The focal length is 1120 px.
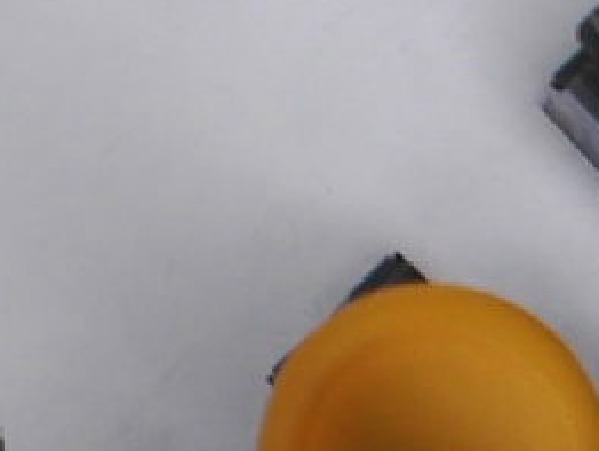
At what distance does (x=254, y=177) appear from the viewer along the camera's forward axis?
19.6cm

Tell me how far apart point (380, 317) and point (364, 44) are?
0.282ft

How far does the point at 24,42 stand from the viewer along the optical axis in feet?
0.65

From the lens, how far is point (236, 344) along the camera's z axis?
0.638ft

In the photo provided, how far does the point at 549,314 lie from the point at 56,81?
0.09 metres

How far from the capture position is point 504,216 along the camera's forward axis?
193 millimetres

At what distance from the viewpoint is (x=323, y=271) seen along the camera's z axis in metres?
0.19

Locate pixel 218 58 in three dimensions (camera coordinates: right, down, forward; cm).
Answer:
(-1.4, -2.9, 19.7)

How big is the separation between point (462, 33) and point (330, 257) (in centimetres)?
4.5

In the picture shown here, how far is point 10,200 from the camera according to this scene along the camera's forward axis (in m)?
0.20

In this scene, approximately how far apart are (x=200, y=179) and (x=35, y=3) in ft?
0.14

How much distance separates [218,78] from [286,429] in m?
0.09

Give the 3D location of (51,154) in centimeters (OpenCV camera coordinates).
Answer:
(-4.2, -1.2, 19.8)

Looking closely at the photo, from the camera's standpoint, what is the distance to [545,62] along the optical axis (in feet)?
0.64

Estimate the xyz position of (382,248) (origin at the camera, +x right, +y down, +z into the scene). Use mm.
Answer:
(14, 4, 194)

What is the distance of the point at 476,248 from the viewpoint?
0.19m

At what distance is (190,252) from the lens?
0.642 feet
